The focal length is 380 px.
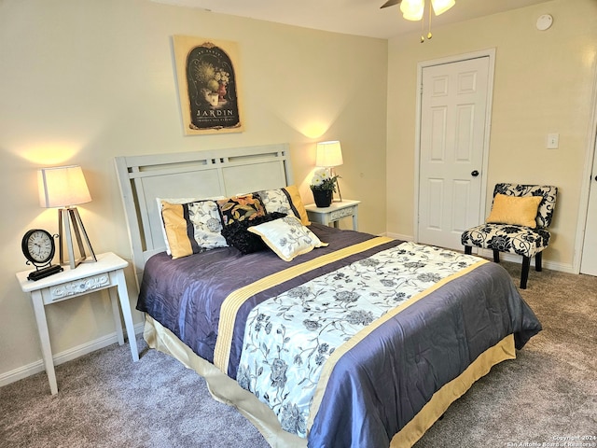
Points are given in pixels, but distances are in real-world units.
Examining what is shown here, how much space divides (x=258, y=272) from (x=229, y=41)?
203 centimetres

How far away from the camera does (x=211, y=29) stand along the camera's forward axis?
10.1 feet

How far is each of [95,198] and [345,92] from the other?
9.10 ft

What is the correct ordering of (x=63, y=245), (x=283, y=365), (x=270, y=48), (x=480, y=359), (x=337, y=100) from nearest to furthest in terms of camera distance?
(x=283, y=365) → (x=480, y=359) → (x=63, y=245) → (x=270, y=48) → (x=337, y=100)

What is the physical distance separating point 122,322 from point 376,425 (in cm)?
218

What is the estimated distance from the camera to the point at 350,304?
1833 mm

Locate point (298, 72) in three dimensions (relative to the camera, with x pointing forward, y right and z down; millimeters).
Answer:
(3730, 5, -1471)

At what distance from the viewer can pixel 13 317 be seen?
2.45 m

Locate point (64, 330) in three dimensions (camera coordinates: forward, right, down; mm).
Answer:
(2629, -1598, 731)

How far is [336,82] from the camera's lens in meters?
4.09

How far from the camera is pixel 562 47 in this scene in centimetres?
337

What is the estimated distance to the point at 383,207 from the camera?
4977 millimetres

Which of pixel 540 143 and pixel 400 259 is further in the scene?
pixel 540 143

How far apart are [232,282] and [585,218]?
3.28 m

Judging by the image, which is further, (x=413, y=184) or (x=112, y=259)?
(x=413, y=184)

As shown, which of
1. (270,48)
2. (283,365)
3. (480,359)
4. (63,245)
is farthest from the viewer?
(270,48)

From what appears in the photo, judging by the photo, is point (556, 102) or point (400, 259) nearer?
point (400, 259)

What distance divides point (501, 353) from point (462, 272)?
0.58 m

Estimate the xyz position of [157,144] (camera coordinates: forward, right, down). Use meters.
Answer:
(2.92, -1.07, -0.61)

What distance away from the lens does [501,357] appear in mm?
2275

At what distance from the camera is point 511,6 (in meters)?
3.44

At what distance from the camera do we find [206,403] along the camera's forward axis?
2148mm

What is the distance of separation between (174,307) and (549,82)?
12.2ft
